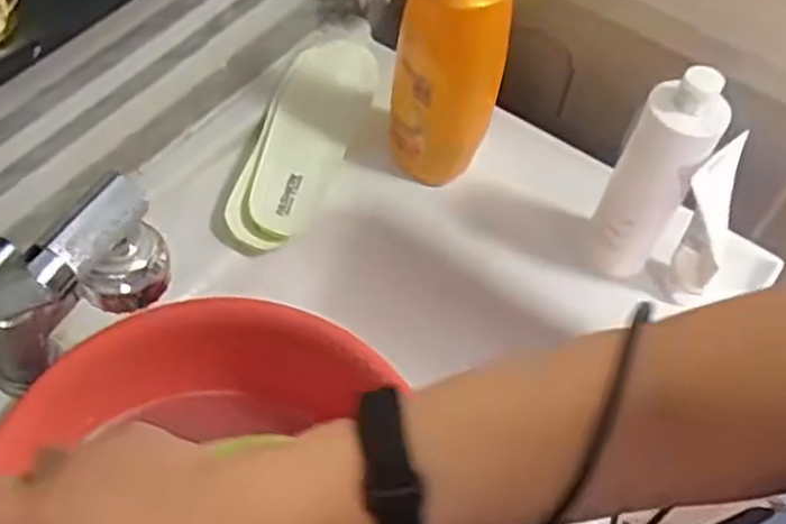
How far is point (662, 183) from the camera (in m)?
0.62
